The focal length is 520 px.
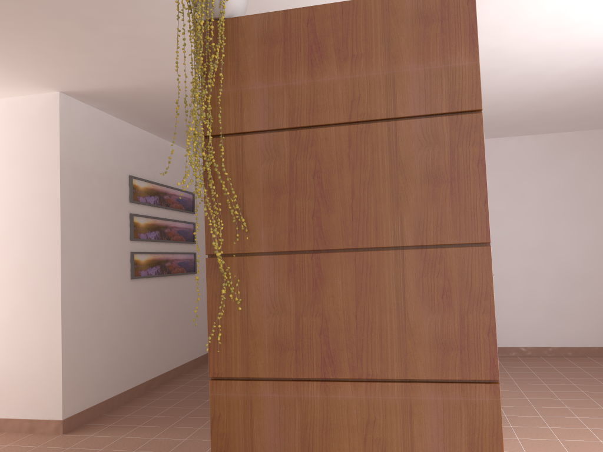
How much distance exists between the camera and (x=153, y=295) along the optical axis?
5.10 m

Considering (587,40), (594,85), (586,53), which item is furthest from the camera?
(594,85)

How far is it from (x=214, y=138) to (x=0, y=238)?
2.97m

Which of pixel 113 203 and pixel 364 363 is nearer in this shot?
pixel 364 363

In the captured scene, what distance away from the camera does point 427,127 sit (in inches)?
62.9

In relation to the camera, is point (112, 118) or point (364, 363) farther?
point (112, 118)

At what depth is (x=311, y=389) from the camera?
1.63 m

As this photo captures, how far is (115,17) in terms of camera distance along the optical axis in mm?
2775

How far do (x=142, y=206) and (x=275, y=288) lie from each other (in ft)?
11.9

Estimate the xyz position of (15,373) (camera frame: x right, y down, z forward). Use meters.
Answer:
(-2.10, 1.09, 3.84)

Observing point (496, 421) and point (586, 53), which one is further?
point (586, 53)

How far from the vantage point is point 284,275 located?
1.67 metres

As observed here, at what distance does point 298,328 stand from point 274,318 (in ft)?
0.27

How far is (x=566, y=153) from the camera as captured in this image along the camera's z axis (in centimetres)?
589

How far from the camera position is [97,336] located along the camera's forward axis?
4191 mm

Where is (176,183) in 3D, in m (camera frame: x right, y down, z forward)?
(-1.37, -0.47, 5.72)

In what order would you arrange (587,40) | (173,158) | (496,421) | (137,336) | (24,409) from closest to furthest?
(496,421), (587,40), (24,409), (137,336), (173,158)

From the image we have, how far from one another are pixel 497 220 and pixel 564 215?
2.34ft

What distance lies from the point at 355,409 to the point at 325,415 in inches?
3.8

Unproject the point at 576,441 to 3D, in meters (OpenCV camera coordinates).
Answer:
(1.68, 1.32, 3.19)

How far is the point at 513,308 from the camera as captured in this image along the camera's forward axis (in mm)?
5917

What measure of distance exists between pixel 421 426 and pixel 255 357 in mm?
548

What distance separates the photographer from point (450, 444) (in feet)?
5.03
